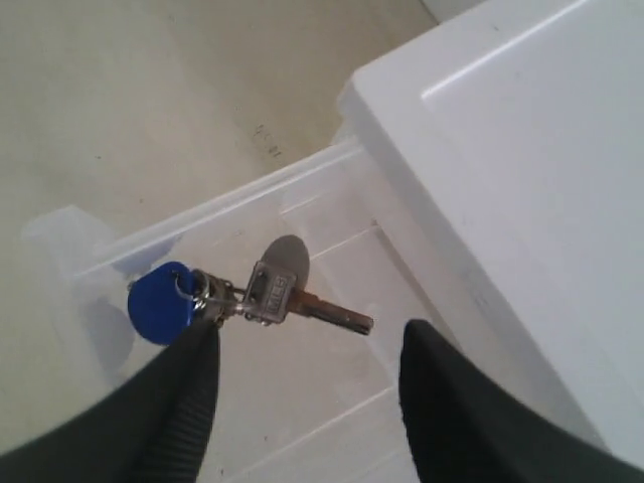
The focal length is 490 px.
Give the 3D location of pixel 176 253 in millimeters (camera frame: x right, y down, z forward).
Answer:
(-109, 24, 378)

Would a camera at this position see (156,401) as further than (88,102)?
No

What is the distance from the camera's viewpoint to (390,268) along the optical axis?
0.41m

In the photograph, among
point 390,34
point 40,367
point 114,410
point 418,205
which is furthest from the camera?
point 390,34

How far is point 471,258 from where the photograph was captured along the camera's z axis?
0.599 feet

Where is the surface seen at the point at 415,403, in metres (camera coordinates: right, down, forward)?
(0.020, 0.039, 0.107)

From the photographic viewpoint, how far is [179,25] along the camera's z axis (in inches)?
16.73

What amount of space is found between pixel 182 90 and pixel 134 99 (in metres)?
0.04

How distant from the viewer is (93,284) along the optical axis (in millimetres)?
359

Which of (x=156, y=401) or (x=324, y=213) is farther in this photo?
(x=324, y=213)

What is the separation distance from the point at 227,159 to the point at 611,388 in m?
0.31

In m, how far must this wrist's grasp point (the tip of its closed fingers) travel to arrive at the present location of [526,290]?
0.10

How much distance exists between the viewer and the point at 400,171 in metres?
0.19

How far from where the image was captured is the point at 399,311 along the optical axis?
1.331ft

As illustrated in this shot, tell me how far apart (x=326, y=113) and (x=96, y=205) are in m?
0.20

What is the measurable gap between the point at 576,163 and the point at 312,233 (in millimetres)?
227

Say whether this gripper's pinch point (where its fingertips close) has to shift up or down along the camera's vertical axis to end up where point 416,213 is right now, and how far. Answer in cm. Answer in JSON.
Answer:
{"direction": "up", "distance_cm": 3.5}

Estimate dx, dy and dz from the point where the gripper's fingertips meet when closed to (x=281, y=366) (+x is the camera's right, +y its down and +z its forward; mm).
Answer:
(-29, 77, 253)

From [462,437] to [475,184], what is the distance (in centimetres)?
12.4

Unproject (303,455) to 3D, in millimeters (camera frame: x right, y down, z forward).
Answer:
(-12, 170, 362)

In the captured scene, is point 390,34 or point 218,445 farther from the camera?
point 390,34

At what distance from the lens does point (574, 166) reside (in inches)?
8.41

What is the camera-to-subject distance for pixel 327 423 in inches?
14.62

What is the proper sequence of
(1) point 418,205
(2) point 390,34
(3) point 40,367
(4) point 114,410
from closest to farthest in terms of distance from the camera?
1. (4) point 114,410
2. (1) point 418,205
3. (3) point 40,367
4. (2) point 390,34

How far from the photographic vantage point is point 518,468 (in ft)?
0.21

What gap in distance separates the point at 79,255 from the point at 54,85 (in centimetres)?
13.7

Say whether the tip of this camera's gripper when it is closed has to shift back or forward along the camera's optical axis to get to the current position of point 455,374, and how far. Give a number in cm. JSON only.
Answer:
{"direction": "back", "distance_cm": 2.9}
